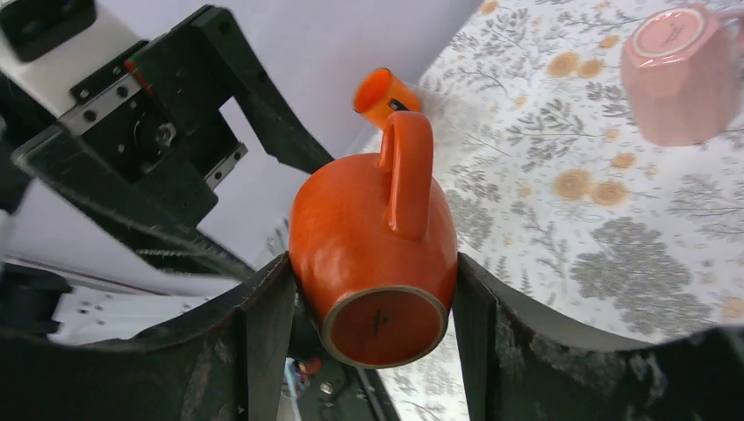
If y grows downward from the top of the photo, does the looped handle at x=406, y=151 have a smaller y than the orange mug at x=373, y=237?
Yes.
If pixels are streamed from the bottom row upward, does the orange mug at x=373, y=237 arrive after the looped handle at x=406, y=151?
No.
